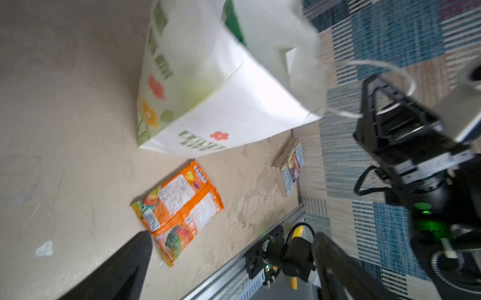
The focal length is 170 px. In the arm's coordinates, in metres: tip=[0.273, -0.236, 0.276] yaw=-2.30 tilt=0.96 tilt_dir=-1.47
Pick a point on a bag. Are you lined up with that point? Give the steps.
Bag: at (233, 69)
Where the gripper would land if lowered vertically: (120, 201)
Gap right in the image ≈ 0.015 m
Gap up in the image ≈ 0.112 m
Image right, in the arm's axes = (cos(yaw), sin(yaw)) = (cos(-2.30), sin(-2.30)) = (-0.666, -0.746)
Image up, in the arm's axes = (-sin(yaw), cos(yaw)) = (0.746, -0.666)
Move = gap right · image right + gap up · image up = 0.015 · (-0.666, -0.746) + 0.112 · (0.746, -0.666) = (0.074, -0.086) m
Goal = tip + move = (0.273, -0.236) + (0.074, -0.086) = (0.347, -0.322) m
Length of the move = √(0.074² + (-0.086)²) = 0.113 m
Lined up (within 0.02 m)? 0.113 ≥ 0.02, so no
